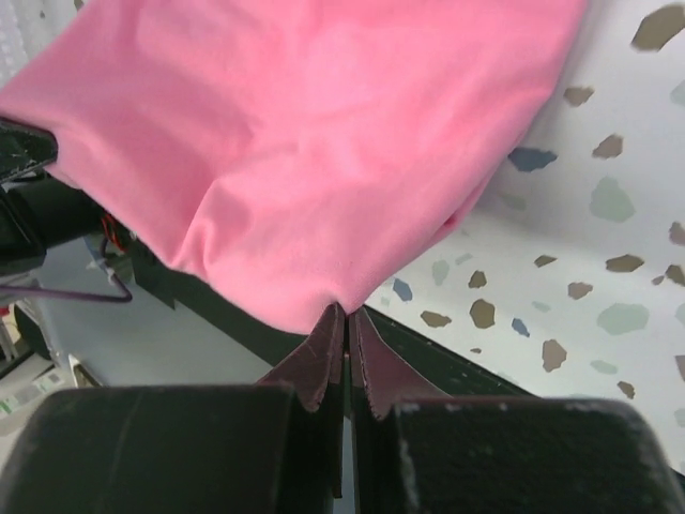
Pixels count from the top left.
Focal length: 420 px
What's the z-distance of the spot at pixel [59, 186] from the camera?

0.381 m.

Quick one: depth of the spot at pixel [466, 102]?

Somewhere near 0.172 m.

Where along the depth axis is the spot at pixel [76, 100], counting from the camera?

0.192 m.

How far off is the spot at pixel [294, 226] from whoever took this picture?

0.180 m from the camera.

Is distance camera to the spot at pixel [422, 144] smaller than 0.4 m?

yes

What's the distance from my viewpoint to the spot at pixel [150, 145]?

Its depth is about 0.204 m.

Estimate the camera's range to the spot at pixel [452, 211].

The camera is 0.165 m from the spot at pixel [452, 211].

